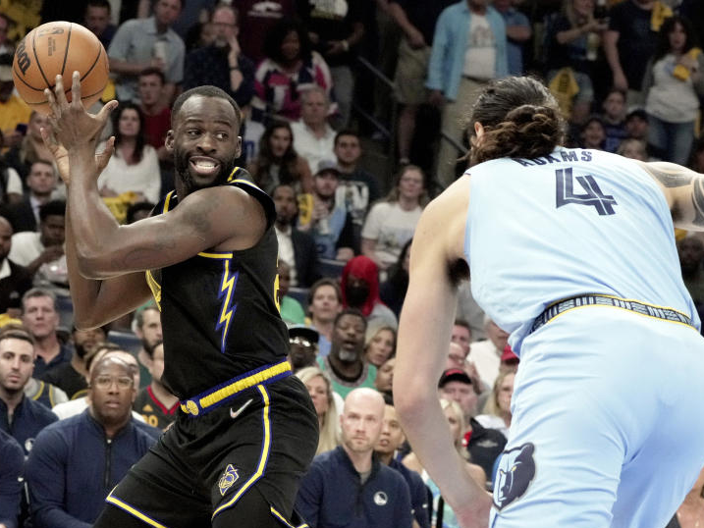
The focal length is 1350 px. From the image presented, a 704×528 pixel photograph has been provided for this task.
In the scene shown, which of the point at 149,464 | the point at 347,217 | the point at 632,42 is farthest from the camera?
the point at 632,42

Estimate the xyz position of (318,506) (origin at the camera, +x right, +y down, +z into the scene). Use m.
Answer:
(-0.20, 1.47, 8.17)

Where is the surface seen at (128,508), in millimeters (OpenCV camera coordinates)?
(-749, 820, 4503)

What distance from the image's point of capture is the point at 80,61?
4801 mm

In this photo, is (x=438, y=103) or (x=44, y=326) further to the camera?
(x=438, y=103)

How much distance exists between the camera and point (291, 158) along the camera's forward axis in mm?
12741

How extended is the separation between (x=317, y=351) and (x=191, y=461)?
5673mm

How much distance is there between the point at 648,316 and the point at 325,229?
31.7 feet

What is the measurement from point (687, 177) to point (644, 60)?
12.4 meters

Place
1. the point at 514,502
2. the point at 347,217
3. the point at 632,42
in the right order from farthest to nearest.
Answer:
the point at 632,42 → the point at 347,217 → the point at 514,502

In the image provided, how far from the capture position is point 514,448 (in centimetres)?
331

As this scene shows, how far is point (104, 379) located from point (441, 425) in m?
4.67

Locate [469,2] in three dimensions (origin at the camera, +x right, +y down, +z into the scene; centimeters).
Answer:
(124, -276, 1432)

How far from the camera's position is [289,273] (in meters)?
11.3

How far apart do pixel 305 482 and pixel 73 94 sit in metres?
4.35

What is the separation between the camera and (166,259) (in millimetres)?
4317

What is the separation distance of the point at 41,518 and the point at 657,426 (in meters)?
5.16

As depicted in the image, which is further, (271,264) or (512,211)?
(271,264)

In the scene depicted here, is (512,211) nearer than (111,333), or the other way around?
(512,211)

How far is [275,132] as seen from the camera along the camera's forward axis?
1271 cm

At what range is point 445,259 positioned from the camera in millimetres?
3551

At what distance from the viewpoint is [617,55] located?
15617 millimetres

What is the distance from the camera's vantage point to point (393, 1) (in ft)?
48.5
